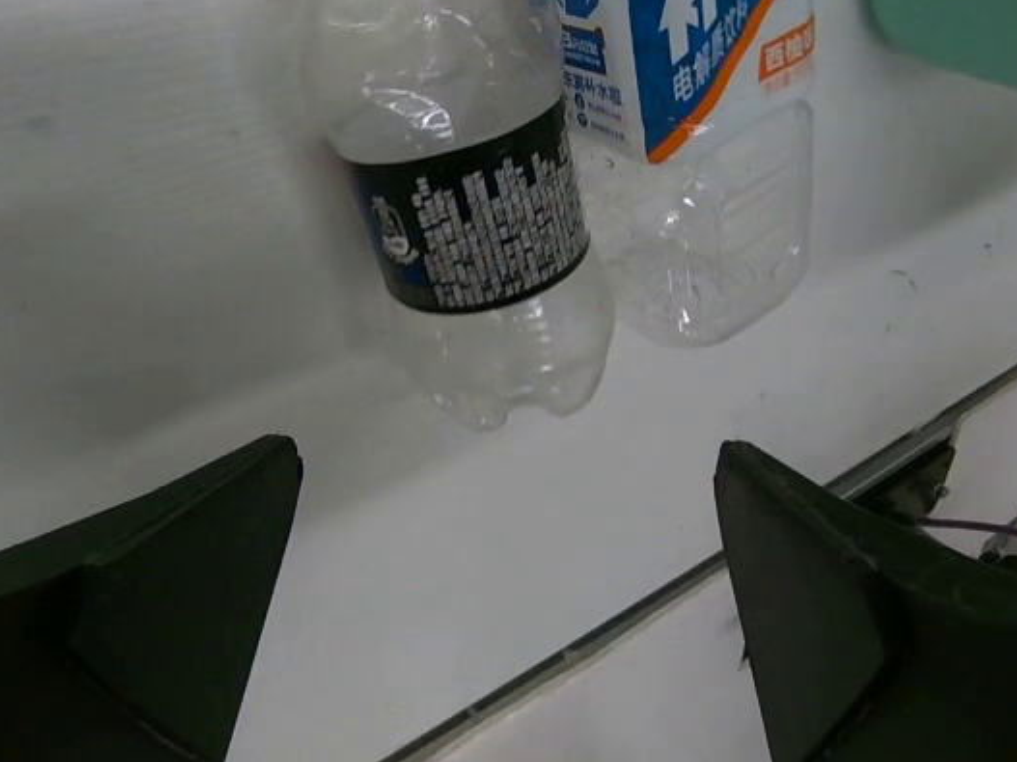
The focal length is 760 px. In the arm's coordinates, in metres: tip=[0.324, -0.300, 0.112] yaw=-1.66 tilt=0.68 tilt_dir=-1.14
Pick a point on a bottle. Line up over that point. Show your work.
Bottle: at (431, 64)
Spot straight below the gripper: (319, 281)
Gap right in the picture ≈ 0.014 m
Gap up in the picture ≈ 0.065 m
Picture right, in the arm's axes = (cos(yaw), sin(yaw)) = (cos(-1.66), sin(-1.66)) = (-0.089, -0.996)
Picture up, in the arm's axes = (-sin(yaw), cos(yaw)) = (0.996, -0.089)
Move = gap right * picture right + gap up * picture up = 0.014 * (-0.089, -0.996) + 0.065 * (0.996, -0.089) = (0.063, -0.020) m
Target = tip + move = (0.324, -0.300) + (0.063, -0.020) = (0.387, -0.320) m
Length of the move = sqrt(0.063^2 + (-0.020)^2) = 0.066 m
Already lined up (within 0.02 m)? 0.066 >= 0.02, so no
